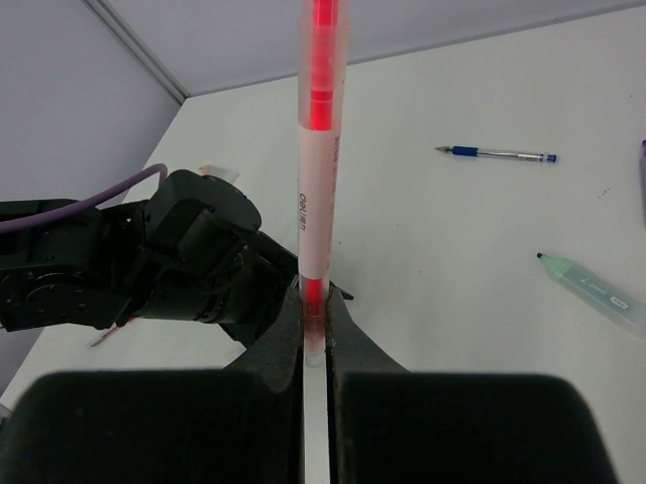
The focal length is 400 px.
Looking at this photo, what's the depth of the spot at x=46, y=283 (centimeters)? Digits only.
23.0
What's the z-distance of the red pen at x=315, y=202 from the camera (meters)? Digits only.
0.100
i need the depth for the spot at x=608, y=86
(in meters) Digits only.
0.441
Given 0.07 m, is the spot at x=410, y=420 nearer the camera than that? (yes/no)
Yes.
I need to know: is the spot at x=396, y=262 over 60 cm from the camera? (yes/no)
No.
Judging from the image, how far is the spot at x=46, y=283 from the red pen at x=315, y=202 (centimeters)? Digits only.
20.9
